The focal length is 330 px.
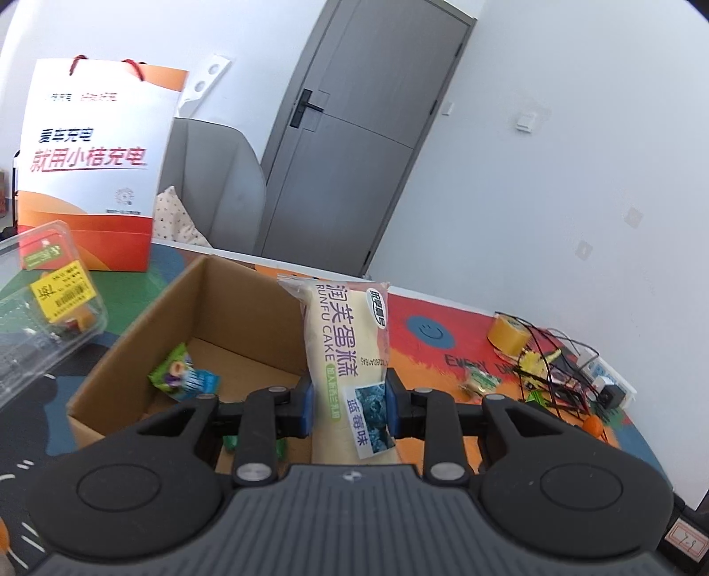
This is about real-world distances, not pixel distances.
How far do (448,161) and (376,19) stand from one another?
0.960 meters

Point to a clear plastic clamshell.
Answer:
(40, 306)

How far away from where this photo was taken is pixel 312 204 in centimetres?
193.5

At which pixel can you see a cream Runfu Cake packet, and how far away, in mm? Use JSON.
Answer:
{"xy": [348, 350], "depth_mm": 139}

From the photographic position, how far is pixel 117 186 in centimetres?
30.2

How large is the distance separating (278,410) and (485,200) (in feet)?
4.600

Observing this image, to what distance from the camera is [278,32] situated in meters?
1.321

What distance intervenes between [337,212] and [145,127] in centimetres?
176.2

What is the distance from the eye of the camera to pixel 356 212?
80.07 inches

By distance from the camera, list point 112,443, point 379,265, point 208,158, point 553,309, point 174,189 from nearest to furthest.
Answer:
point 112,443
point 174,189
point 208,158
point 553,309
point 379,265

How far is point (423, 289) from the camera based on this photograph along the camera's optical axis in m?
1.605

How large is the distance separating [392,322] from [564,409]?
0.358 m

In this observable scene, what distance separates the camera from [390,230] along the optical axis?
6.750 ft

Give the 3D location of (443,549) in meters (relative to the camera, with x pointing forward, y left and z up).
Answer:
(0.039, -0.015, -0.040)

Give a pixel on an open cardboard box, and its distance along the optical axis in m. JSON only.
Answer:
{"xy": [133, 336], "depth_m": 0.176}

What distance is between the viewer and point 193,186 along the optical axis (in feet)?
2.639

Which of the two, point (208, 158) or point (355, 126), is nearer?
point (208, 158)

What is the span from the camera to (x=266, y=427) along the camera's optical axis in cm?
7.9

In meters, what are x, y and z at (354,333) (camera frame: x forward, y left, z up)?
(0.143, -0.002, -0.016)

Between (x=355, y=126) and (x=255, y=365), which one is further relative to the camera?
(x=355, y=126)
